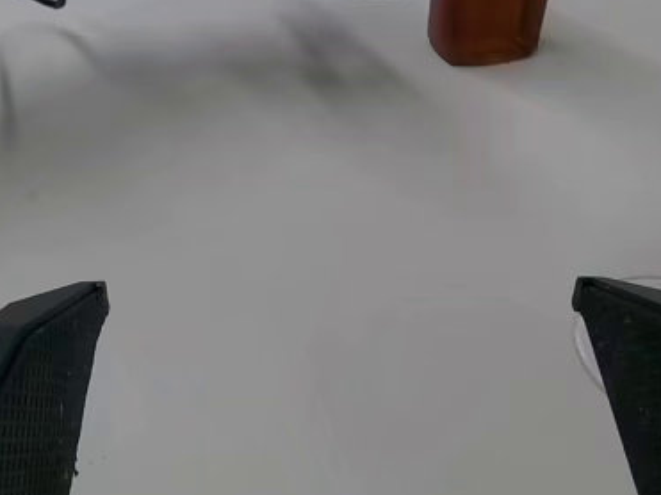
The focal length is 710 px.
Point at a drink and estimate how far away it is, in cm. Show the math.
Location: (489, 6)
Endpoints: (432, 7), (546, 7)
Apparent size = 546 - 432 = 114 px
Actual size: about 5.5 cm
Distance from the camera = focal length * actual size / apparent size = 710 * 5.5 / 114 = 34.3 cm
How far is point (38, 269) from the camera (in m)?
0.266
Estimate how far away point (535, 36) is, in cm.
35.3
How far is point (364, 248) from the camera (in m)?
0.261
